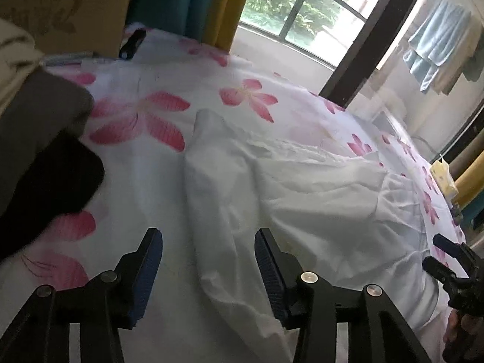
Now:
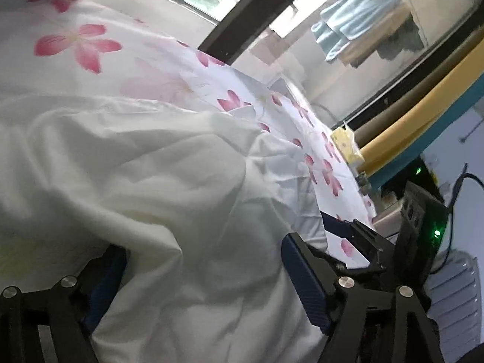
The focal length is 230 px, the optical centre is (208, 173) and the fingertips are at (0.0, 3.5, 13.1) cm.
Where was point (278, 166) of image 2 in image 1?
[400, 196]
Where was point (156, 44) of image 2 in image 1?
[297, 96]
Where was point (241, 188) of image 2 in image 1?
[374, 214]
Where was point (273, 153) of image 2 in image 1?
[397, 187]
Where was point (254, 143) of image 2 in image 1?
[384, 182]
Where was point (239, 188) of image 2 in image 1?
[372, 214]
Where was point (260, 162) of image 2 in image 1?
[388, 194]
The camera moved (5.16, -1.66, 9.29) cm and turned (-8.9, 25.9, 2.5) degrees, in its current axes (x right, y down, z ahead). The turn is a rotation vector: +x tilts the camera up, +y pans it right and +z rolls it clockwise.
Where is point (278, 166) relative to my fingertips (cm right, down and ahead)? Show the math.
Same point in image 1: (400, 196)
Lens distortion: too large to triangulate
Estimated depth ≈ 17.5 cm
Right of the camera ≈ 5.5 cm
Down from the camera ≈ -0.6 cm
From the fingertips = (right, down, depth) − fingertips = (5.5, -0.6, 17.5) − (0.0, 3.5, 13.1) = (5.5, -4.1, 4.4) cm
Is that point where the fingertips would close? no
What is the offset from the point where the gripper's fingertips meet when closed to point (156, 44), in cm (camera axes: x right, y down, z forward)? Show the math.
Same point in image 1: (297, 96)
Lens distortion: too large to triangulate
Estimated depth ≈ 27.7 cm
Right of the camera ≈ -7.2 cm
Down from the camera ≈ -17.9 cm
From the fingertips = (right, down, depth) − fingertips = (-7.2, -17.9, 27.7) − (0.0, 3.5, 13.1) = (-7.2, -21.4, 14.6) cm
Is that point where the fingertips would close? no
